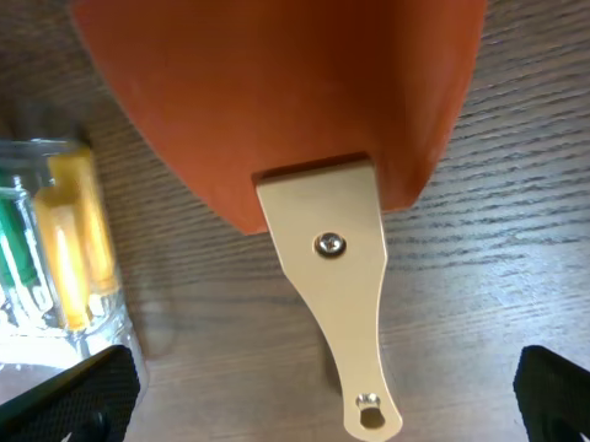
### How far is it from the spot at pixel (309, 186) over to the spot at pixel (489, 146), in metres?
0.057 metres or so.

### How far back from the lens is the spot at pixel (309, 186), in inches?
Roughly 4.4 inches.

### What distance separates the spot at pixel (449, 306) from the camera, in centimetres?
15.0 centimetres or so.

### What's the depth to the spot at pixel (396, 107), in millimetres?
The spot at pixel (396, 107) sits about 99 millimetres away.

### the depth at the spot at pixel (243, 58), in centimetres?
It's roughly 9.7 centimetres from the lens.

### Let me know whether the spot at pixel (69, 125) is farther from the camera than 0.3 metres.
No

